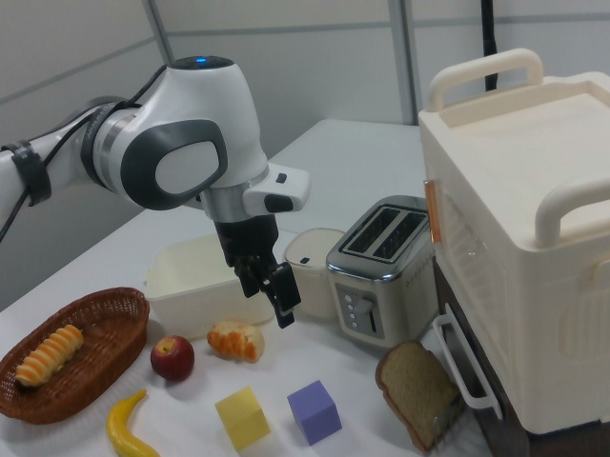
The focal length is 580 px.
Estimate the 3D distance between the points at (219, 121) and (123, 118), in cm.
9.7
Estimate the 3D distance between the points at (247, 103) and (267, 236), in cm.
16.6
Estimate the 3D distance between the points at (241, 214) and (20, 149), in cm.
23.9
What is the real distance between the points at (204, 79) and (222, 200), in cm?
13.8
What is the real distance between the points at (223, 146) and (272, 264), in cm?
17.1
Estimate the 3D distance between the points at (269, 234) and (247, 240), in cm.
2.9
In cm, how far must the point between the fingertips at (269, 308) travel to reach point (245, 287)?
4.8
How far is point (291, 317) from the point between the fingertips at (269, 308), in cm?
5.9
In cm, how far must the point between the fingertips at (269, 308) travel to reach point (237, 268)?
7.2
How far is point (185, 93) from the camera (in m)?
0.579
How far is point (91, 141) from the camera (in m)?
0.604
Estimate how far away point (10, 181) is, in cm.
57.9
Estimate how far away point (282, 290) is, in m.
0.699
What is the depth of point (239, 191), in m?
0.647
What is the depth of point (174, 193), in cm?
57.7
